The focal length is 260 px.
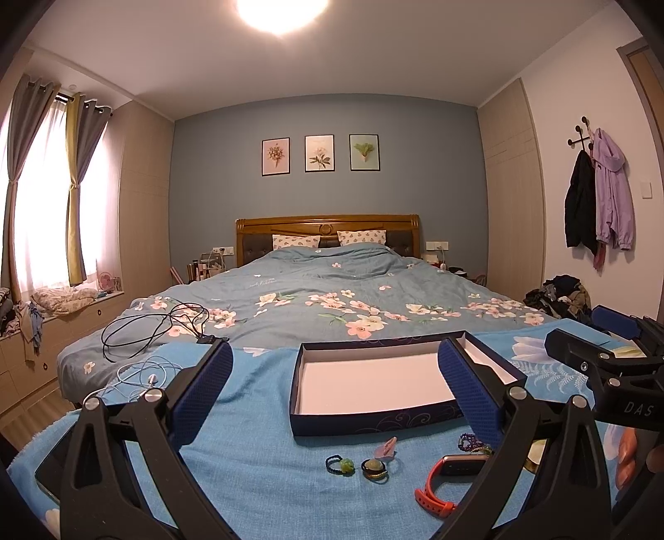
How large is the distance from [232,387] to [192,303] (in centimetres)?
87.7

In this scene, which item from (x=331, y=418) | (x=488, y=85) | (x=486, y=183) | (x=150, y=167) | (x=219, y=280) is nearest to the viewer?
(x=331, y=418)

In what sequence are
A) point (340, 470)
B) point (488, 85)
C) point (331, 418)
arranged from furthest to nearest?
1. point (488, 85)
2. point (331, 418)
3. point (340, 470)

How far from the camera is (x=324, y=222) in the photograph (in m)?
2.40

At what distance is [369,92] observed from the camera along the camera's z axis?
2.27 m

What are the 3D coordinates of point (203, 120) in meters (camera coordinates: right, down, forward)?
(-1.537, -1.720, 2.326)

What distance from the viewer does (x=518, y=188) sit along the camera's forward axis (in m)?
1.82

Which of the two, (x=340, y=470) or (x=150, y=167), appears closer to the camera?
(x=340, y=470)

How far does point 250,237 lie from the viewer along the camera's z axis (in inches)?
94.69

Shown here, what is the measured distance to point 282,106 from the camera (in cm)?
231.2

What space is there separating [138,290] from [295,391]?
255.3 cm

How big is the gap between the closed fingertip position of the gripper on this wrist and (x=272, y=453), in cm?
17.4

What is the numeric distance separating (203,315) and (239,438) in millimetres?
814

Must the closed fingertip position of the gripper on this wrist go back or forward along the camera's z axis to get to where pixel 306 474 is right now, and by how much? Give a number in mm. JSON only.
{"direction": "forward", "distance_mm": 44}

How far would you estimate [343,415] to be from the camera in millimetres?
226

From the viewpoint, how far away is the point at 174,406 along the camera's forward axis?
61 millimetres

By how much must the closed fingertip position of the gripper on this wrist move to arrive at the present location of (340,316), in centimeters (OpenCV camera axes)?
(1.5, 10.5, 60.4)

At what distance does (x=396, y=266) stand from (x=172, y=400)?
1.92 m

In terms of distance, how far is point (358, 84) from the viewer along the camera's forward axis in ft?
6.95

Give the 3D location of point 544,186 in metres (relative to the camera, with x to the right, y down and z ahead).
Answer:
(1.696, -0.661, 1.473)

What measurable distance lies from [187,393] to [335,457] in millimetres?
196

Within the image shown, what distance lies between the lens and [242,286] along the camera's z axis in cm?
122.0

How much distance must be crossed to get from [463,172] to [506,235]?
816 millimetres

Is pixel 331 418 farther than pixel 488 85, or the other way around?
pixel 488 85

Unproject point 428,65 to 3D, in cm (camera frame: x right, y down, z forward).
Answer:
(83.7, -180.8, 164.0)

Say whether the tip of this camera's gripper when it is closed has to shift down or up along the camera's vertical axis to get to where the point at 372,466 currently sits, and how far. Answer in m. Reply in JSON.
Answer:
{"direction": "down", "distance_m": 0.142}

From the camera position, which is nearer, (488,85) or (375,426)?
(375,426)
